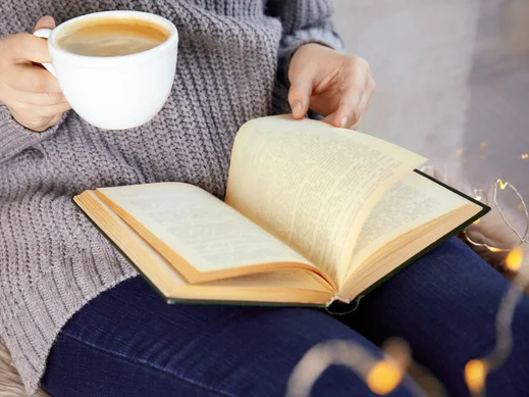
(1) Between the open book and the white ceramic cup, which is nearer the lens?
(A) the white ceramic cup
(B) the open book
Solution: A
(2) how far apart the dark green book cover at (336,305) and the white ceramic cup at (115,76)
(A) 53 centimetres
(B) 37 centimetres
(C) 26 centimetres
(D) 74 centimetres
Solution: C
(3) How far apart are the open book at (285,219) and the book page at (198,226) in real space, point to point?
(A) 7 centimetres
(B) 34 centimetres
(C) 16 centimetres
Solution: A
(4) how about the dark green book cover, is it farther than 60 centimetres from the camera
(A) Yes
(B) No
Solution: A
